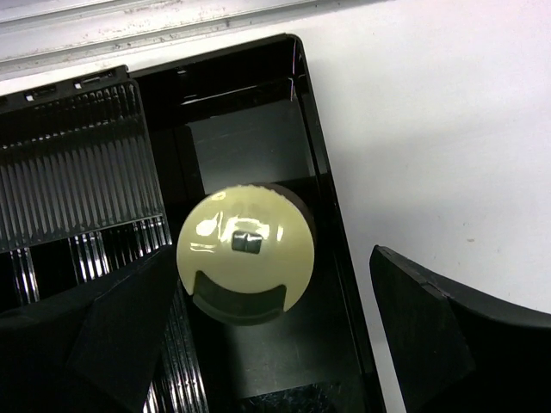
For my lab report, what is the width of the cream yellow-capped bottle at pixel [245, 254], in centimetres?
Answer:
Approx. 4.6 centimetres.
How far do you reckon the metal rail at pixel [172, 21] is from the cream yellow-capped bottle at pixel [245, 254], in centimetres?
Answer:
Approx. 21.1 centimetres.
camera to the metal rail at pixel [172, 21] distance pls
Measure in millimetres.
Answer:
Approx. 247 millimetres.
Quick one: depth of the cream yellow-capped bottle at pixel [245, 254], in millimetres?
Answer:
Approx. 114 millimetres.
